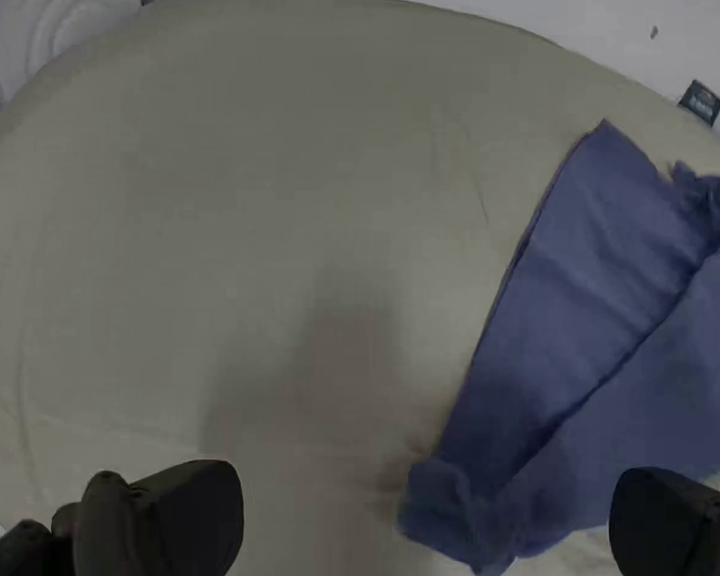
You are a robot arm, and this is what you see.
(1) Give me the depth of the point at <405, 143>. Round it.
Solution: ~11 inches
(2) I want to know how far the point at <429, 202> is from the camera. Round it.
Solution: ~9 inches
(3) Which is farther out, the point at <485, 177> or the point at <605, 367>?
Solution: The point at <485, 177>
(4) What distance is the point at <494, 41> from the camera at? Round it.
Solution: ~22 inches
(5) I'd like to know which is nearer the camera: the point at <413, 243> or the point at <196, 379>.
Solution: The point at <196, 379>
